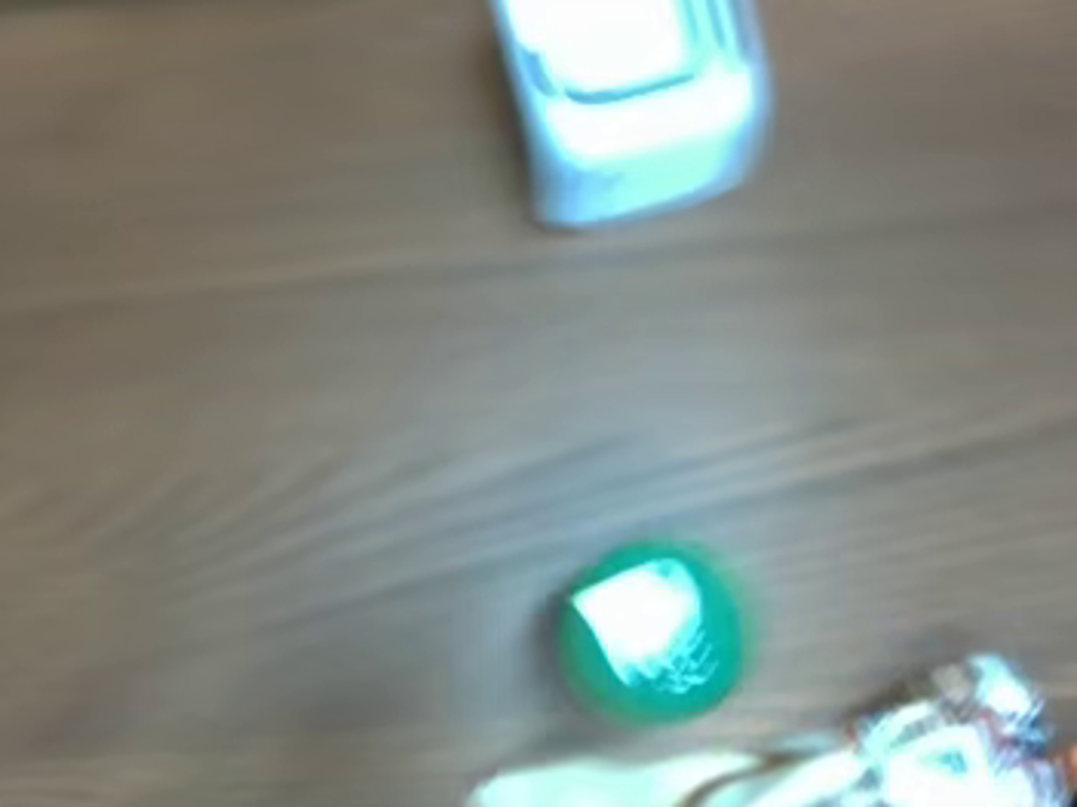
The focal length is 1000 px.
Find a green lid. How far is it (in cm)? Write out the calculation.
Position in the image: (648, 627)
Endpoints: (559, 633), (744, 633)
Span in the image = 744 - 559 = 185 px
True span ≈ 6.6 cm
Depth = focal length × true span / span in the image = 1000 × 6.6 / 185 = 35.7 cm
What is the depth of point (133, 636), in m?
0.442
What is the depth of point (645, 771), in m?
0.419
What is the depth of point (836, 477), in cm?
44.9
